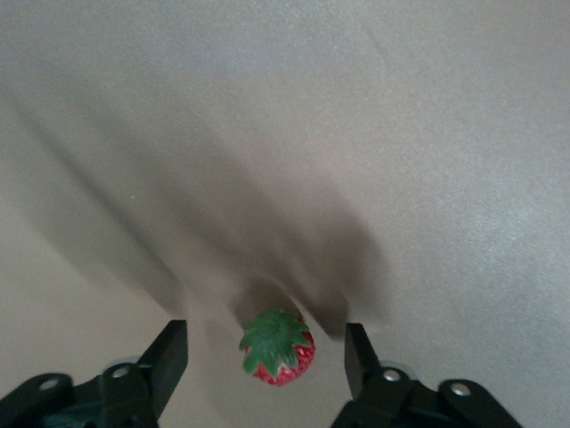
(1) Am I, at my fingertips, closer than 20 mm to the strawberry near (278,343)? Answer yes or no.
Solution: No.
